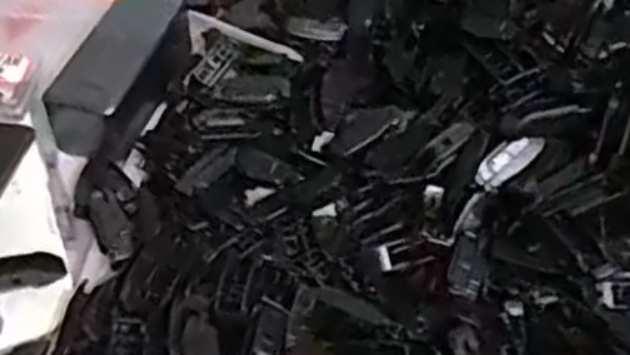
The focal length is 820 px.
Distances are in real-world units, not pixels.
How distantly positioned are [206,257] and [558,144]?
207mm

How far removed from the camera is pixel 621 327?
402 mm

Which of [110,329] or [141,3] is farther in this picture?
[141,3]

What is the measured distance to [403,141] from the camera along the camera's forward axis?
513 millimetres

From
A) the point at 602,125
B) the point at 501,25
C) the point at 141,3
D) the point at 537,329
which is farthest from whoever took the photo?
the point at 141,3

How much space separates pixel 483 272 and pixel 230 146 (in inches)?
6.72

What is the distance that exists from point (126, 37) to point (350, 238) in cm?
21.6

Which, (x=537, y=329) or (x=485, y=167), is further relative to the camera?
(x=485, y=167)

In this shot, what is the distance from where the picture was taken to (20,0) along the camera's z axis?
0.61 meters

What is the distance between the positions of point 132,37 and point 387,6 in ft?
0.60

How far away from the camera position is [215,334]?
16.10 inches

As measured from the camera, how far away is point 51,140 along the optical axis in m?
0.54

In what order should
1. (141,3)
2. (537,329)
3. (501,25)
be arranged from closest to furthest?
(537,329)
(501,25)
(141,3)

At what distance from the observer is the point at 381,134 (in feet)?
1.65

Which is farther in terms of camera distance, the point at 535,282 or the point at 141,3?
the point at 141,3

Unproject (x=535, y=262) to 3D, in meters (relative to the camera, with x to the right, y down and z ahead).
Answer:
(0.115, 0.044, 0.443)

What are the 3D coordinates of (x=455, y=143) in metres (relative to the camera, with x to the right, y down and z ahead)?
(0.083, -0.021, 0.496)

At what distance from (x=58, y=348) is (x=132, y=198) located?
9.7cm

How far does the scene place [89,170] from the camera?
0.52 meters

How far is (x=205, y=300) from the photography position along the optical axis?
424 mm

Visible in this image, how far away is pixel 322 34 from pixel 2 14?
0.25m

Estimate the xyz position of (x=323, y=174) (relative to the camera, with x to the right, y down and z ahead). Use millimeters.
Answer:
(5, -2, 510)

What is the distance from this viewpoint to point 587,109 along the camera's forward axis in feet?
1.56
